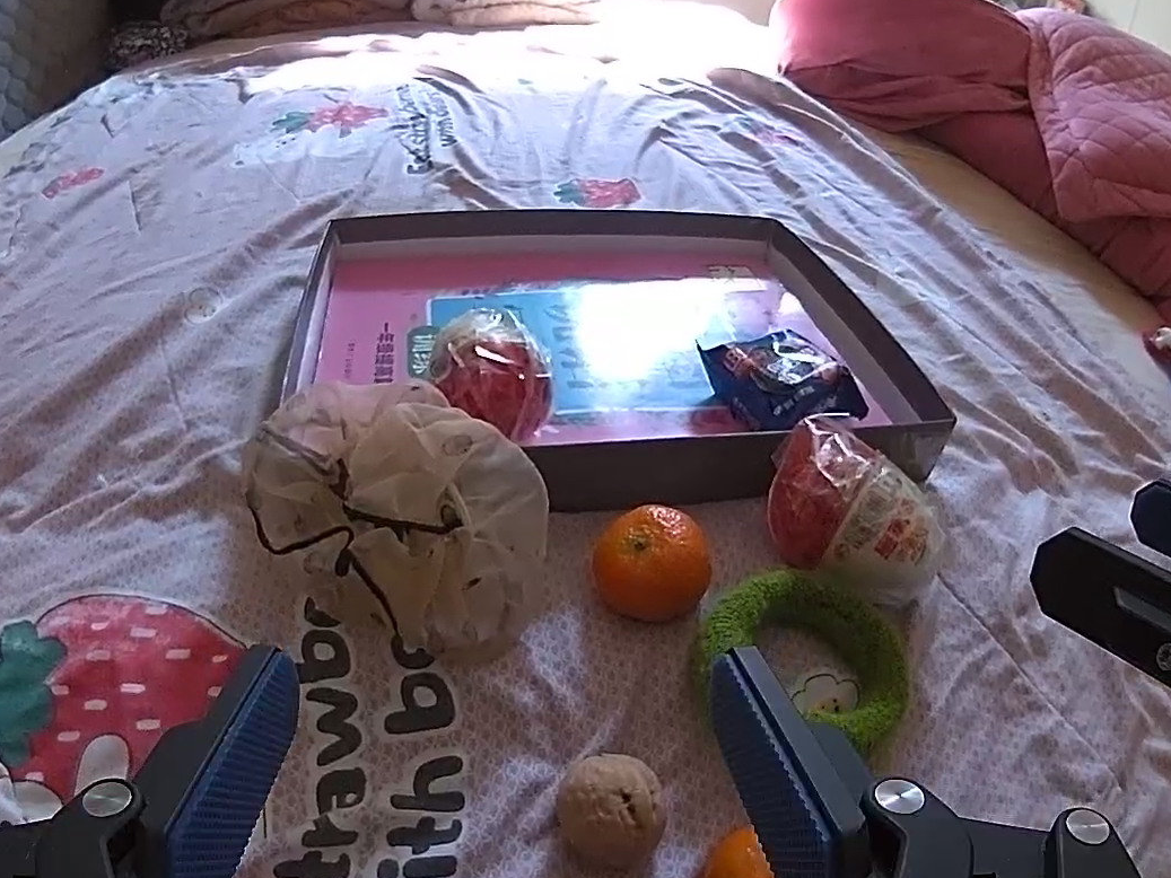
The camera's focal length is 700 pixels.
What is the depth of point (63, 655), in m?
0.207
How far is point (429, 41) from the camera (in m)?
0.812
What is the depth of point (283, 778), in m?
0.195
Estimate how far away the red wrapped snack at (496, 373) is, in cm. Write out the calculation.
Actual span ≈ 5.6 cm
Edges: (449, 323), (543, 422)
Span in pixels = √((543 - 449)² + (422 - 323)²) = 137 px
Distance from the camera = focal length × actual span / span in pixels = 700 × 5.6 / 137 = 28.6 cm
